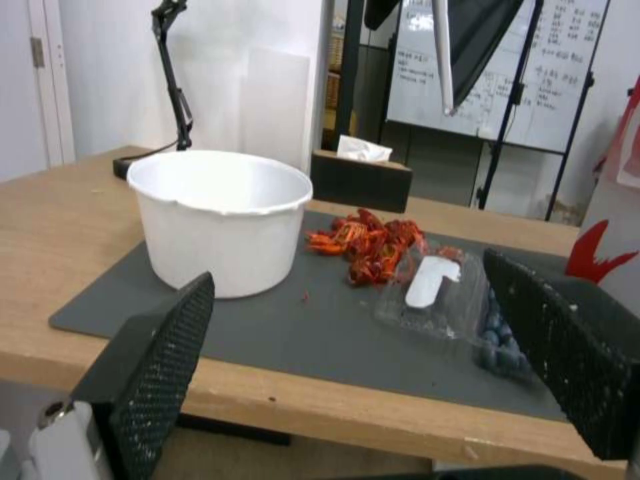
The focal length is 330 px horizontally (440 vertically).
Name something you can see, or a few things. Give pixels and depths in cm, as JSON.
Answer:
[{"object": "container", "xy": [461, 307], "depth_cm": 38.9}]

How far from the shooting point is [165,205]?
1.074 ft

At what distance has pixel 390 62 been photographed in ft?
7.82

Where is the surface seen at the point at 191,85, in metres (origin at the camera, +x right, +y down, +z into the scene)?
(-0.330, -0.305, 0.830)

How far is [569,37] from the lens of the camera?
236.3 centimetres

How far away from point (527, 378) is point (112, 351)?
0.38 meters

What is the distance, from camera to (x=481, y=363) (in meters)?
0.35

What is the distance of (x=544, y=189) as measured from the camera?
2.94 meters

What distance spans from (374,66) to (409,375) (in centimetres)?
256.1

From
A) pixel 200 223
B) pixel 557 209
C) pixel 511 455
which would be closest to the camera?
pixel 511 455

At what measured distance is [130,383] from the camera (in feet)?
0.23

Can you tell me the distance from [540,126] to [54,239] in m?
3.05

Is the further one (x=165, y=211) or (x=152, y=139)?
(x=152, y=139)

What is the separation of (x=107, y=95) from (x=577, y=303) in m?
1.03

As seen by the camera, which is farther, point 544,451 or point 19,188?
point 19,188

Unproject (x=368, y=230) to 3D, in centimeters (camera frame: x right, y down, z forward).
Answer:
(8.5, -1.7, 57.1)

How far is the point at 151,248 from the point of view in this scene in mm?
370

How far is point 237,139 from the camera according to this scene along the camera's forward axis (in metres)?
0.86
